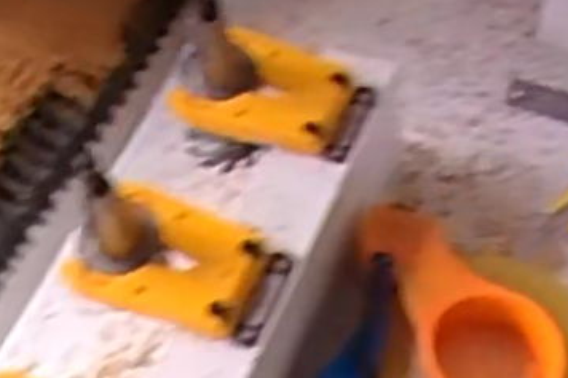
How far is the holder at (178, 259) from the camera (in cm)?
54.7
